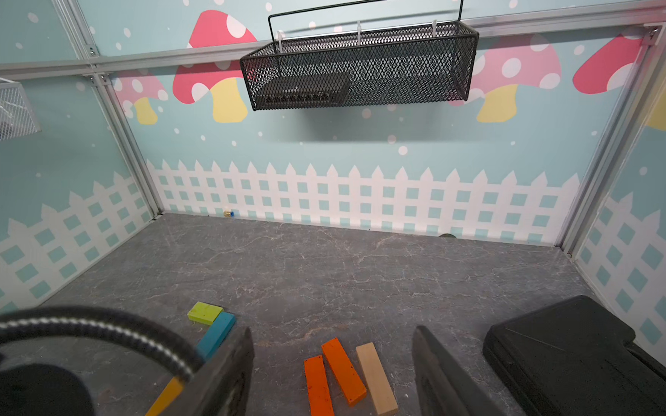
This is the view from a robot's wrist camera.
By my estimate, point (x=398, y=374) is 0.392 m from the camera.
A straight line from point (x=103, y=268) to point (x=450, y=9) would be 0.941 m long.
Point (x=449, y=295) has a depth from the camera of 0.512 m.
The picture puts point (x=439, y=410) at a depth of 0.079 m.
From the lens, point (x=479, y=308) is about 0.486 m away.
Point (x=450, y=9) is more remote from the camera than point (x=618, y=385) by 0.157 m.
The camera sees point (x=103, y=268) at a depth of 0.627 m.
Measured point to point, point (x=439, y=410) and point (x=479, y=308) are 0.490 m apart.
